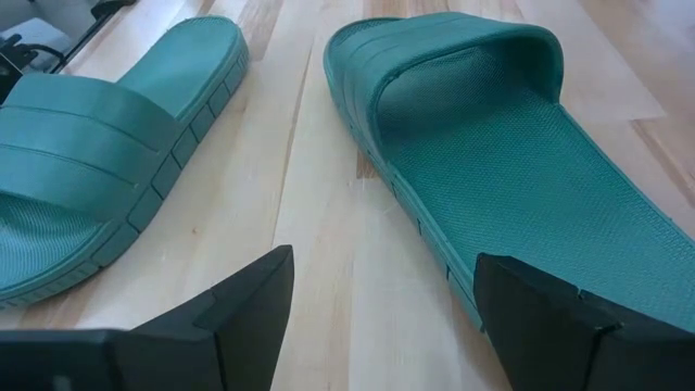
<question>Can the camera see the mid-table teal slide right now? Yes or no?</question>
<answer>Yes</answer>
